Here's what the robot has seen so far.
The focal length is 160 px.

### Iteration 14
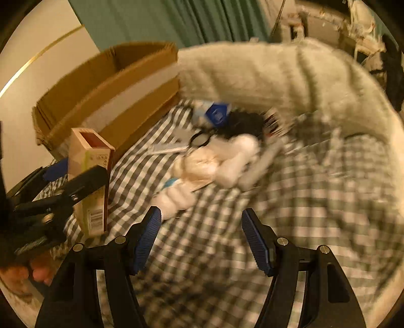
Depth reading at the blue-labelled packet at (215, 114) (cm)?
28.4 centimeters

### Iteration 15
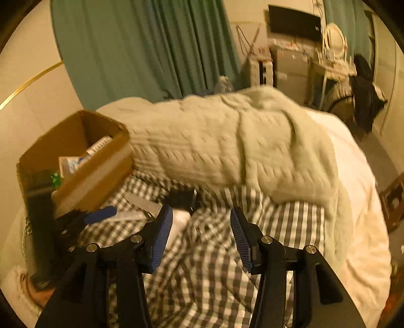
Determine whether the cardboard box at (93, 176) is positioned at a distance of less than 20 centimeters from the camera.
no
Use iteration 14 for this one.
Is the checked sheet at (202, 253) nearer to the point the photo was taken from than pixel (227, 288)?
no
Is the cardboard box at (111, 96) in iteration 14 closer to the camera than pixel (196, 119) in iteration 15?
yes
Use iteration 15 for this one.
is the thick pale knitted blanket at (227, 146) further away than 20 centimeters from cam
yes
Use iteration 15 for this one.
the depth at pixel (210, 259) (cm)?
19.5 centimeters
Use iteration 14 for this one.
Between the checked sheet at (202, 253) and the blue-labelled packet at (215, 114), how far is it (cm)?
23.7 centimeters
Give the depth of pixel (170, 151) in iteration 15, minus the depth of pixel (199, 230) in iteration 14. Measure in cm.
14.8 centimeters
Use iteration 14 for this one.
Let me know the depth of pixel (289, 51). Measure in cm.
21.4 centimeters
